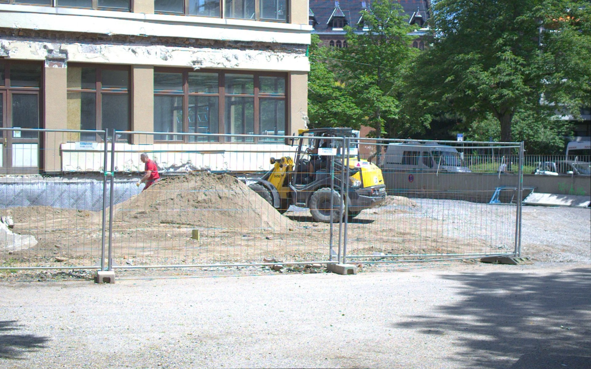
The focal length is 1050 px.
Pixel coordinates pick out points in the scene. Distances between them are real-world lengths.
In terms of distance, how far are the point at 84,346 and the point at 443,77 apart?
136 feet

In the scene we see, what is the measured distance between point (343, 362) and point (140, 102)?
26.8m

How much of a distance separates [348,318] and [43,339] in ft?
10.6

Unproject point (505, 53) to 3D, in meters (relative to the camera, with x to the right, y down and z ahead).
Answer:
(9.58, -5.74, 47.68)

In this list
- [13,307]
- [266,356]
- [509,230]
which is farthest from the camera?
[509,230]

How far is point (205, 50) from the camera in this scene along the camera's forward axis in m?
35.3

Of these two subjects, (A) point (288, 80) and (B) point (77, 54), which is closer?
(B) point (77, 54)

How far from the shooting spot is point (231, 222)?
24.5 metres

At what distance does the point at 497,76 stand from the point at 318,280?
31.9 metres

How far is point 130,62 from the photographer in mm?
33989

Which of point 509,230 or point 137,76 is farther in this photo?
point 137,76

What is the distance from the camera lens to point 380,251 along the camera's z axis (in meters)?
18.8

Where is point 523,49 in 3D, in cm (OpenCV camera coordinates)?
(1002, -570, 4604)

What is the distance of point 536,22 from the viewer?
4987cm

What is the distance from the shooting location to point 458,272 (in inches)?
627

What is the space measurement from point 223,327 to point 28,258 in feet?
25.2

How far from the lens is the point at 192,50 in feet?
115

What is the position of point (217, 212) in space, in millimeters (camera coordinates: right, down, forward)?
(-1780, 745, 24754)

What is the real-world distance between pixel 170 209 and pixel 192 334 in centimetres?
1528

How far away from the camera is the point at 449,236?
23927mm

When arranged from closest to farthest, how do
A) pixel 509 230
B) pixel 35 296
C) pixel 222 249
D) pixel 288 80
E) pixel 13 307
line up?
pixel 13 307 → pixel 35 296 → pixel 222 249 → pixel 509 230 → pixel 288 80

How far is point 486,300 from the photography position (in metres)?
12.7

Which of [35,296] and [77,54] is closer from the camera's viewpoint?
[35,296]
